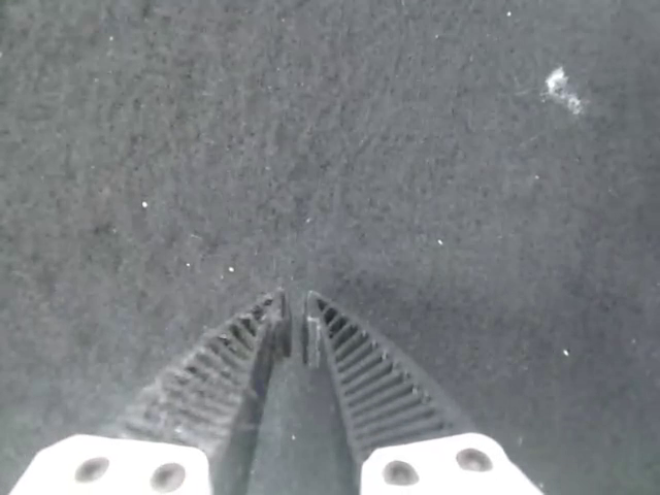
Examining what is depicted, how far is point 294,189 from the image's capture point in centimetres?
13.6

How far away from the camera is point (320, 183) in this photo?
5.33 inches

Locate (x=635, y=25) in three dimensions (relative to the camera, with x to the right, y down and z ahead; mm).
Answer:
(89, -61, 133)

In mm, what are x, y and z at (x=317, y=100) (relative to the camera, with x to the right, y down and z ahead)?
(-2, -41, 137)

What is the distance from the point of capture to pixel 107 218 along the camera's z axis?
0.454ft

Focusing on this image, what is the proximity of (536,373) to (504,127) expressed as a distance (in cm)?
6.9

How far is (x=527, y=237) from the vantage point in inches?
5.18

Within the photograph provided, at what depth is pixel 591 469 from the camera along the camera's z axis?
0.415 ft

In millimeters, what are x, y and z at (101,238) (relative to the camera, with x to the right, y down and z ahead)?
(-65, -1, 138)

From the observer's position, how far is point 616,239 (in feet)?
0.425

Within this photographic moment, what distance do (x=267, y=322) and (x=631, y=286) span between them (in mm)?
100

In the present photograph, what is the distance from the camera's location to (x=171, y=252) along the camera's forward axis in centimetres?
13.7

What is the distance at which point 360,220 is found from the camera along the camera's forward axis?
134 mm

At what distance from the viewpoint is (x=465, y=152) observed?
0.133 meters

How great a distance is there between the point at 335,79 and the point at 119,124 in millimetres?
65

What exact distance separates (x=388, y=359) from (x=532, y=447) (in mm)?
59

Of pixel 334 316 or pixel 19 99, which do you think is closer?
pixel 334 316

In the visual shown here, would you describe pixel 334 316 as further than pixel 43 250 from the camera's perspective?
No

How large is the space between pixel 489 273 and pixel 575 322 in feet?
0.087

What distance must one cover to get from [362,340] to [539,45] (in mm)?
98
